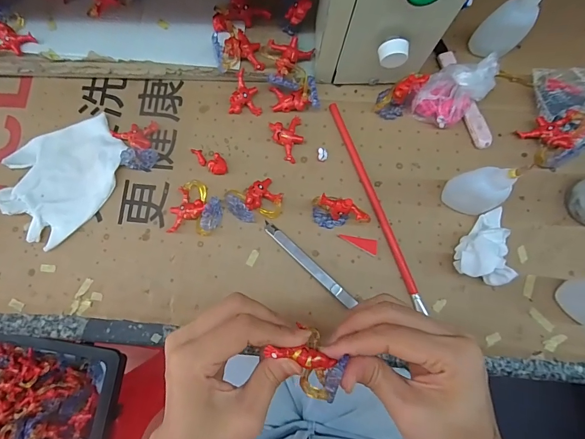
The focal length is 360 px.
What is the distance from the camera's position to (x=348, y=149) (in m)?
0.40

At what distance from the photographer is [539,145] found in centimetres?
41.1

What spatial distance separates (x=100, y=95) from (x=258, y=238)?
0.806 ft

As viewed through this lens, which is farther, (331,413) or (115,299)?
(331,413)

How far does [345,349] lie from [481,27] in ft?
1.20

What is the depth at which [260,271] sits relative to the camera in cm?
36.5

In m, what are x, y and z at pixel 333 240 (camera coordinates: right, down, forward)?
(0.040, 0.021, 0.375)

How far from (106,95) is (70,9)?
0.352 feet

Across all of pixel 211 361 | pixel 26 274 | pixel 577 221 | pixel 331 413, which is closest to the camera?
pixel 211 361

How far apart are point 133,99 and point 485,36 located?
384mm

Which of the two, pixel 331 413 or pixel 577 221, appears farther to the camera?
pixel 331 413

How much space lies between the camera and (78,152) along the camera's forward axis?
37.2cm

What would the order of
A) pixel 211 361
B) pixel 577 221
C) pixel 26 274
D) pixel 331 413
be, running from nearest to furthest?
pixel 211 361
pixel 26 274
pixel 577 221
pixel 331 413

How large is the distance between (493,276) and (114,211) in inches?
14.75

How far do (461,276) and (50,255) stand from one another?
41.4 cm

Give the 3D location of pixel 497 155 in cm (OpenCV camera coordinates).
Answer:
(21.2, -6.7, 40.5)

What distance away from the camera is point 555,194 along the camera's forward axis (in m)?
0.40

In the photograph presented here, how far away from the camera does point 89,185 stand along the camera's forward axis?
14.37 inches

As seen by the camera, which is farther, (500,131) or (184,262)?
(500,131)

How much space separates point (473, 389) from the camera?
21.4 cm

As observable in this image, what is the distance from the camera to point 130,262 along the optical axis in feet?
1.17

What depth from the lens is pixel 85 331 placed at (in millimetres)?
351

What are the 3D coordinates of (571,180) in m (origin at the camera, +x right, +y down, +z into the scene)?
(0.285, -0.041, 0.408)
